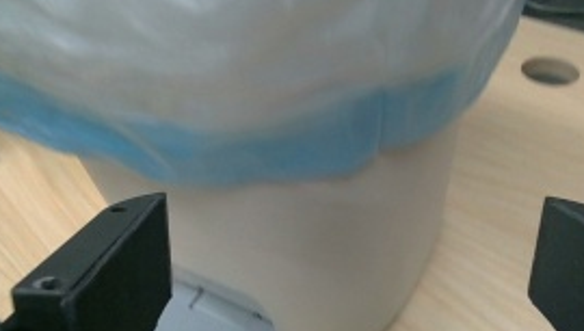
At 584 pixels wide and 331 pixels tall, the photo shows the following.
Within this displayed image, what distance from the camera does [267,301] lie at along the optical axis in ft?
0.692

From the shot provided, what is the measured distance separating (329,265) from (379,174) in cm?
4.7

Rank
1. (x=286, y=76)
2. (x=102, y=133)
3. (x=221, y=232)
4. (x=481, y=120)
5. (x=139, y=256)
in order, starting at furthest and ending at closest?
(x=481, y=120)
(x=221, y=232)
(x=102, y=133)
(x=286, y=76)
(x=139, y=256)

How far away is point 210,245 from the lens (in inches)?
7.53

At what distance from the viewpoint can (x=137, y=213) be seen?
87 millimetres

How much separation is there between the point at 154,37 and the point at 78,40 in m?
0.020

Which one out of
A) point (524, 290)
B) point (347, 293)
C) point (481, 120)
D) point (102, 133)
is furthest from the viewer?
point (481, 120)

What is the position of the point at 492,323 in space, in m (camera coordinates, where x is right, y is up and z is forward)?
(0.111, -0.088, 0.254)

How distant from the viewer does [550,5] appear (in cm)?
184.7

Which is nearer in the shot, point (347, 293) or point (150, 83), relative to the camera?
point (150, 83)

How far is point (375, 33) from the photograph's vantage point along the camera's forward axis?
0.362 feet

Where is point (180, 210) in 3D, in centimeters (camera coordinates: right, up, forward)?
(-4.2, -1.7, 17.9)

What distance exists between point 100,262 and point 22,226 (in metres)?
0.325

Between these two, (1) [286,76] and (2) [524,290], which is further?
(2) [524,290]

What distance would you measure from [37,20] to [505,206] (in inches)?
11.46

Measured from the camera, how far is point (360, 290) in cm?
20.9

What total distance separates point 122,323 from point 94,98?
0.069 m

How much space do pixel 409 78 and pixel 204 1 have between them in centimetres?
5.8

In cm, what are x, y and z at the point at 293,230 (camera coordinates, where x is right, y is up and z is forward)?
(0.0, -2.4, 16.9)

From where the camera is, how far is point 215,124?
0.402ft

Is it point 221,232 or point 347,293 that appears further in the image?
point 347,293

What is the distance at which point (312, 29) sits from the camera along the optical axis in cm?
10.5

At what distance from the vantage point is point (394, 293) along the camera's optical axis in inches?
9.34
